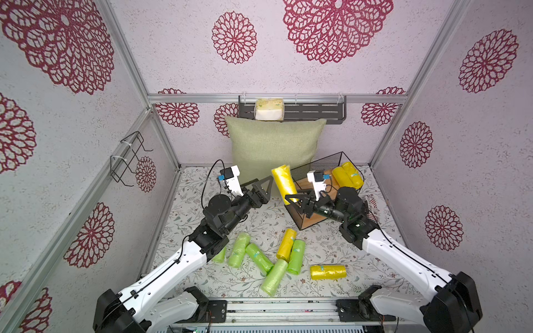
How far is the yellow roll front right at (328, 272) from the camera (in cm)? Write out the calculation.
Edge pixels: (311, 272), (346, 272)
Actual span ~ 13.6 cm
Apparent span = 346 - 311 = 35 px
Focal length ~ 210 px
Distance from the camera = focal length * actual span / apparent span = 210 * 13.6 / 35 = 81.6 cm
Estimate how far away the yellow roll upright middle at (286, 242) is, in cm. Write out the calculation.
Edge pixels: (281, 257), (291, 228)
Actual span ~ 13.5 cm
Apparent span = sqrt((291 - 281)**2 + (257 - 228)**2) = 31 px
Distance from the camera = focal length * actual span / apparent span = 210 * 13.5 / 31 = 91.5 cm
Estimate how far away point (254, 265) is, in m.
0.862
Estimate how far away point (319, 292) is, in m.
0.799
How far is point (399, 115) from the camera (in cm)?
99.7
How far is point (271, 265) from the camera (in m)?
0.826
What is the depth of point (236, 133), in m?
0.877
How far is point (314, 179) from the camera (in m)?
0.633
